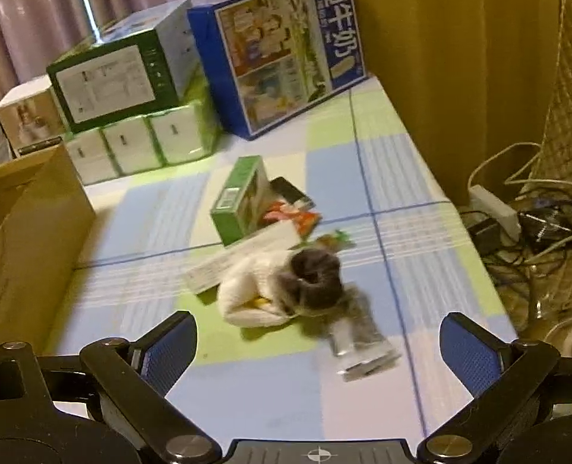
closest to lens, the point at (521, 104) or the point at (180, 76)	point at (180, 76)
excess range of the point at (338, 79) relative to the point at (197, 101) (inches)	4.1
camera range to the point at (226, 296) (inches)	15.2
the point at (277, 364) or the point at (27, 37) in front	point at (277, 364)
